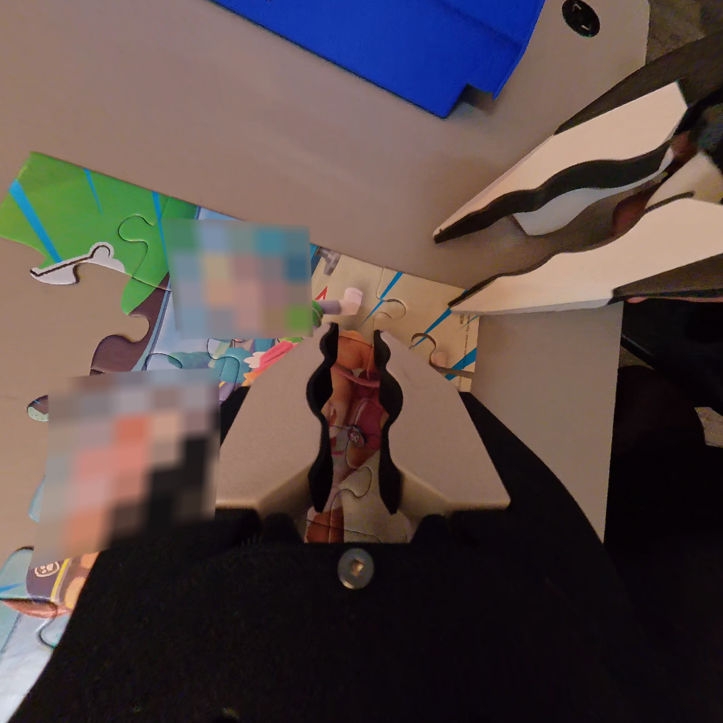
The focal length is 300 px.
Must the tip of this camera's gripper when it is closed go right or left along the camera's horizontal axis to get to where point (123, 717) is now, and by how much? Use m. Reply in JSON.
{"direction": "left", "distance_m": 0.029}

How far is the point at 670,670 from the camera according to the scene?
0.147 meters

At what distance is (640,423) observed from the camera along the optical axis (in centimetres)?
26.3

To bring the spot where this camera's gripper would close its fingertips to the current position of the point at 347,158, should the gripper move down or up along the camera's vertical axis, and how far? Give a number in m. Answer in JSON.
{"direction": "up", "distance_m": 0.102}

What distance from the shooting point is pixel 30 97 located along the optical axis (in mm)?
143

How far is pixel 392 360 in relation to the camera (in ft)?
0.359

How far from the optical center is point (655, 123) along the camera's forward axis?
118mm

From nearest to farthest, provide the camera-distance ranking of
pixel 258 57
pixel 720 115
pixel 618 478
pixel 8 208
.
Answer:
pixel 720 115
pixel 8 208
pixel 258 57
pixel 618 478

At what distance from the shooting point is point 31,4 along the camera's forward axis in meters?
0.150

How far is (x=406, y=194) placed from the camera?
0.178 meters

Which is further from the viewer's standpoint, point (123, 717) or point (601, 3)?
point (601, 3)

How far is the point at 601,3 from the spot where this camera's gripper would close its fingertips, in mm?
348

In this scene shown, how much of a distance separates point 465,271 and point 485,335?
3.9 centimetres

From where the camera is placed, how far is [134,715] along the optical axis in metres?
0.037

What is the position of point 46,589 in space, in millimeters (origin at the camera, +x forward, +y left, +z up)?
(115, 119, -86)

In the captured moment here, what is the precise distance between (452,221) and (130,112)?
17.1 cm

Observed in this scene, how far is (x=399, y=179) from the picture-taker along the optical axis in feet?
0.586

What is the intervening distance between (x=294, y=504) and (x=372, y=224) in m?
0.151

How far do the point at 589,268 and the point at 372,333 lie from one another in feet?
0.317

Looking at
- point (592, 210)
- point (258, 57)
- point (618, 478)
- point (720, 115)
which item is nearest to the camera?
point (720, 115)

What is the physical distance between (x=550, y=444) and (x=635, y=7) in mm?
374

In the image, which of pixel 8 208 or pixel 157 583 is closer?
pixel 157 583

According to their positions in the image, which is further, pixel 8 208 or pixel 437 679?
pixel 8 208

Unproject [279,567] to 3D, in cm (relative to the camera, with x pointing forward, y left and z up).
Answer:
(5.0, 1.4, -3.4)

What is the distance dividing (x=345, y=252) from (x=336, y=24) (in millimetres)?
120

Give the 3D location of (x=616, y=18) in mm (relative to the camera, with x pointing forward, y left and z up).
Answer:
(246, -207, 278)

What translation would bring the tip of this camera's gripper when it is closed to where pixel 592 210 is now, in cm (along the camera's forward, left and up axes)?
(5.3, -15.7, 8.8)
